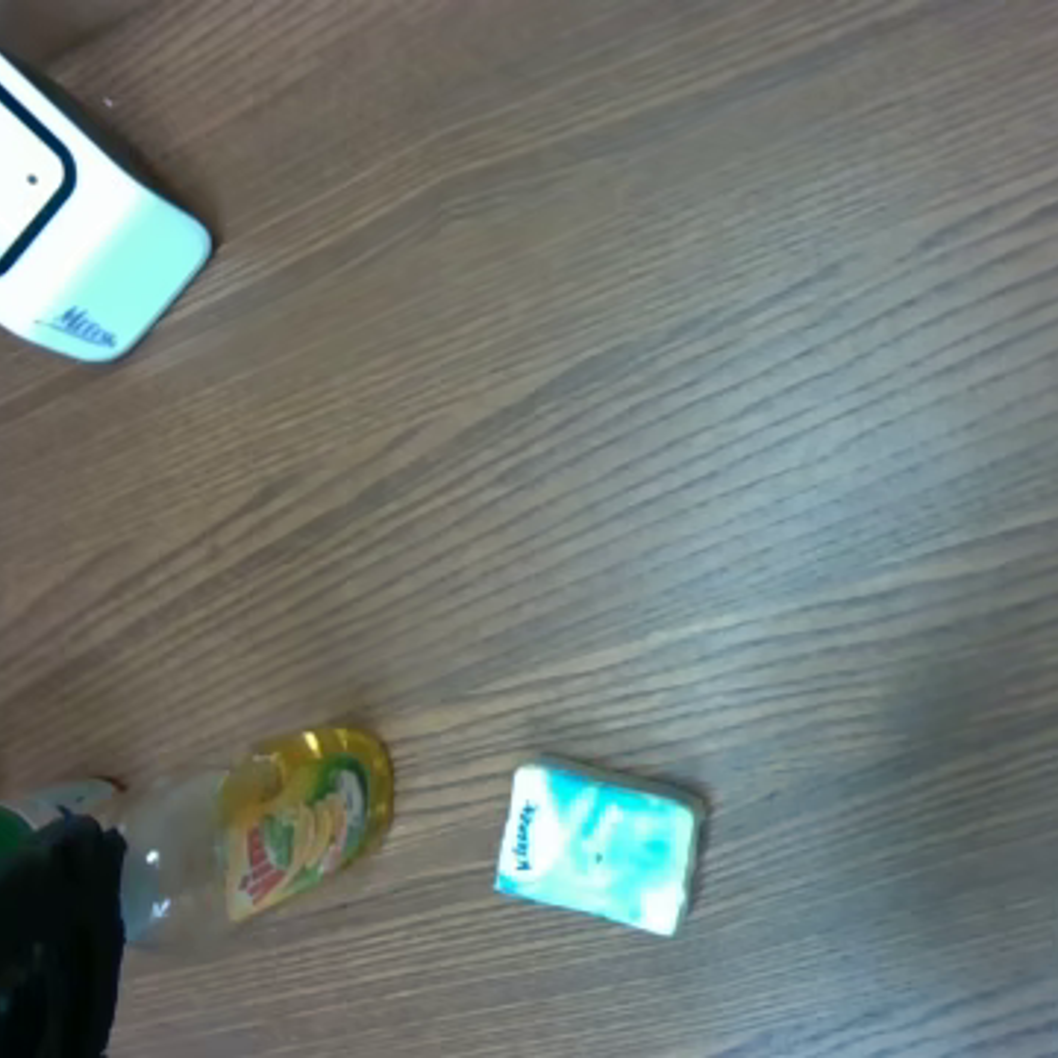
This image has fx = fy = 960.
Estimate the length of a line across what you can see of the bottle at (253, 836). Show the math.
Physical span ~ 5.3 cm
Edge pixels: (227, 768), (279, 902)
Span in the image = sqrt((279 - 227)**2 + (902 - 768)**2) = 144 px
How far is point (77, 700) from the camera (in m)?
0.465
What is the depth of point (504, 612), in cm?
41.1
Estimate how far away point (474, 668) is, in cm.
41.3
